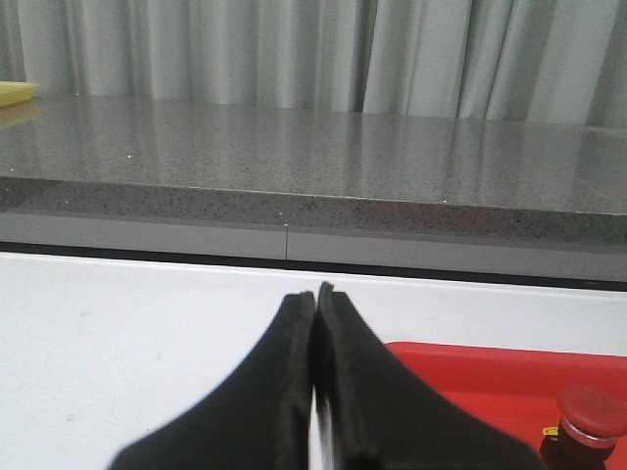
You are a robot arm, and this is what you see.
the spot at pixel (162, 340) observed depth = 439 mm
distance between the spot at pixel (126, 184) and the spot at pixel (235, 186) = 122 mm
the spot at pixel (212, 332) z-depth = 454 mm
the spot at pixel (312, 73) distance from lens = 1145 mm
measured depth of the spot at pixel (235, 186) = 557 mm
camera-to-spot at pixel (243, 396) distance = 74 mm
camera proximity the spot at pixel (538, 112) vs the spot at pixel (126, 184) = the spot at pixel (126, 184)
